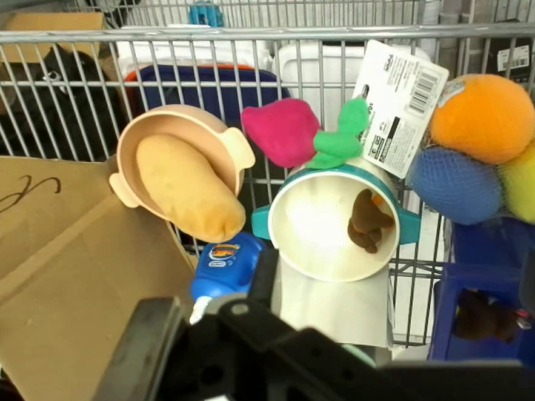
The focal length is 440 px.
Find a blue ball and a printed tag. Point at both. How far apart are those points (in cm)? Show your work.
Blue ball: pixel (456, 185), depth ≈ 36.9 cm
Printed tag: pixel (402, 109), depth ≈ 38.2 cm
Difference across the image ≈ 7.9 cm
Depth difference = 38.2 − 36.9 = 1.3 cm
Straight-line distance = √(difference across the image² + depth difference²) = √(7.9² + 1.3²) = 8.0 cm
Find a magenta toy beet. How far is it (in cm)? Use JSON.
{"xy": [282, 132], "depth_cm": 39.8}
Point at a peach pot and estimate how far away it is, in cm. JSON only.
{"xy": [204, 130], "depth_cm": 41.2}
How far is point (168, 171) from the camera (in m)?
0.410
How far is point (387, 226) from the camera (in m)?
0.436
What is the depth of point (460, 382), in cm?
9.0
